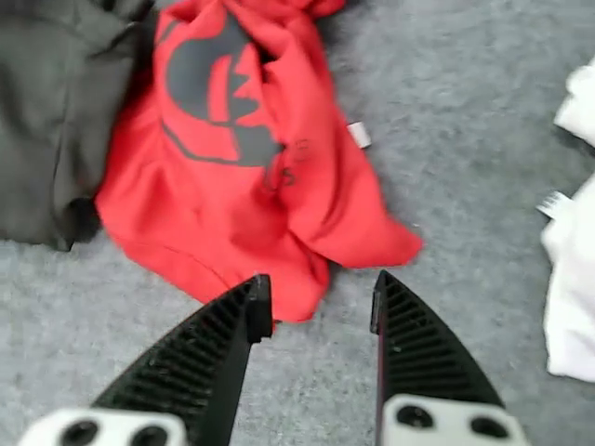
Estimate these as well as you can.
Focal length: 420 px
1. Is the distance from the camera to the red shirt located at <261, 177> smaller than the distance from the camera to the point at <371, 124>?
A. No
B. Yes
B. Yes
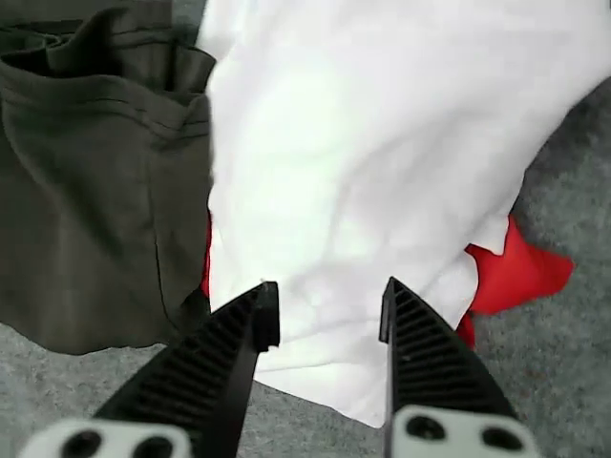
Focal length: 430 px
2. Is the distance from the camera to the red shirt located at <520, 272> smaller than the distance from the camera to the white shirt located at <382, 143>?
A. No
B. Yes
A. No
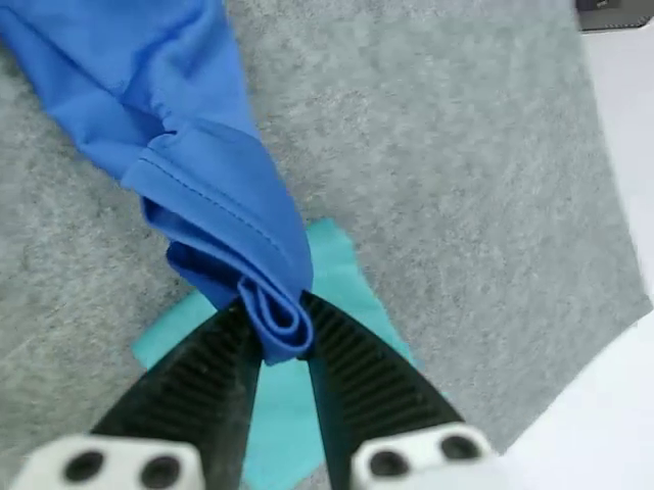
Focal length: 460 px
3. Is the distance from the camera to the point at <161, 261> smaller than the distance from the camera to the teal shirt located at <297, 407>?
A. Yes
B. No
A. Yes
